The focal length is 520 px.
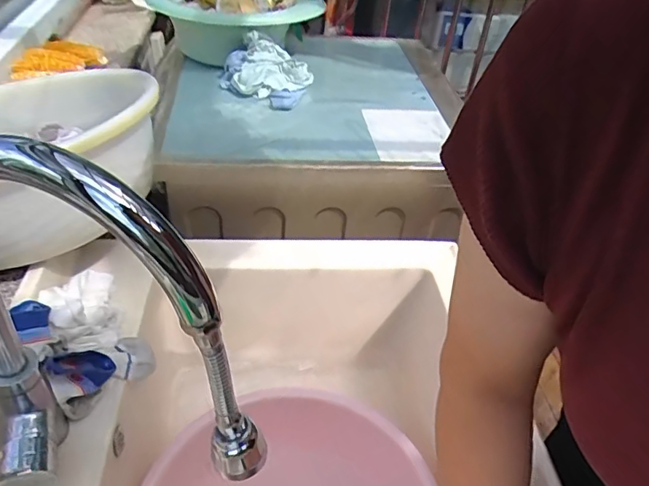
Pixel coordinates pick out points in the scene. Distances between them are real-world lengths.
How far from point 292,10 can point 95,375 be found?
789 mm

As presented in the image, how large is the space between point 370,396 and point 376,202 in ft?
1.02

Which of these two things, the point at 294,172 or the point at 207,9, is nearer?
the point at 294,172

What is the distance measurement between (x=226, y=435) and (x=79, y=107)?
561 millimetres

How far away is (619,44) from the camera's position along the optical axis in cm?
20.9

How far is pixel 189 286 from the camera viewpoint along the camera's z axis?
0.31 meters

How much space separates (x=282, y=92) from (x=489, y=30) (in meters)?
0.97

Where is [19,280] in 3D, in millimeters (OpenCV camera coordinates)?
(-348, 43, 596)

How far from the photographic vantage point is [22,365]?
17.11 inches

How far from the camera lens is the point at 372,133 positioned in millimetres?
874

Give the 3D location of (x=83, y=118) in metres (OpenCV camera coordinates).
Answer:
(-0.351, -0.181, 0.760)

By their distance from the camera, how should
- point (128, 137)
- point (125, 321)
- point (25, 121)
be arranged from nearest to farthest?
point (128, 137)
point (125, 321)
point (25, 121)

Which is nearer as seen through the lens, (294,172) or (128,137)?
(128,137)

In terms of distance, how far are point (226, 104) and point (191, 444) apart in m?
0.57

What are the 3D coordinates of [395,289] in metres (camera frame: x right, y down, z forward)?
(0.104, 0.069, 0.763)

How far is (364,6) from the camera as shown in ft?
6.20

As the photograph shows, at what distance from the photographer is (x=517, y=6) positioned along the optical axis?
165.2 centimetres

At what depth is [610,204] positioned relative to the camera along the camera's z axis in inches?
8.94

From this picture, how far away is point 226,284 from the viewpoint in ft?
2.42

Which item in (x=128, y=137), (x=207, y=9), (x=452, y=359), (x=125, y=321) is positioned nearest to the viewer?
(x=452, y=359)

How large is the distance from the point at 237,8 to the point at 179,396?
2.530 ft

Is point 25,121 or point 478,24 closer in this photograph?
point 25,121

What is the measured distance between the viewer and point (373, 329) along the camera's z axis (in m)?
0.80
